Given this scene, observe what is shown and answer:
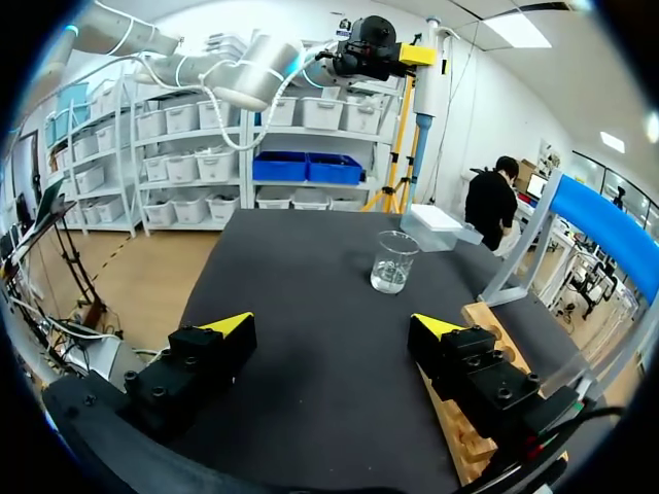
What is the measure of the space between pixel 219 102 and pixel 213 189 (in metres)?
0.883

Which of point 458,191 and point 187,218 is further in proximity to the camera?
point 458,191

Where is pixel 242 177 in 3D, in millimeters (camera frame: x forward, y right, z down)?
(1567, -726, -501)

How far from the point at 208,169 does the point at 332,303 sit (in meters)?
1.593

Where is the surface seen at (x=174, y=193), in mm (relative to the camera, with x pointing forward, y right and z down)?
(1762, -1644, -482)

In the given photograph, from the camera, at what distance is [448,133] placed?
6.885 feet

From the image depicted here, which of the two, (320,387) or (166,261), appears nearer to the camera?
(320,387)

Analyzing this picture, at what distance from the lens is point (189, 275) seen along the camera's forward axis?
133.6 centimetres

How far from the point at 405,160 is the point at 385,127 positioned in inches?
18.37

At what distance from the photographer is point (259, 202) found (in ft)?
5.768

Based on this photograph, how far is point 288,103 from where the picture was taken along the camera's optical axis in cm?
135.4

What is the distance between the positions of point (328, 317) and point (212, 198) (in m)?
1.870

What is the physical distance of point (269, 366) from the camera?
0.203m

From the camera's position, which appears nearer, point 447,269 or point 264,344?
point 264,344

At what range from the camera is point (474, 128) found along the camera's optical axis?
2083 mm

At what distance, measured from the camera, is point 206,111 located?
1243 mm

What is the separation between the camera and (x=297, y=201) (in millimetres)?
1860
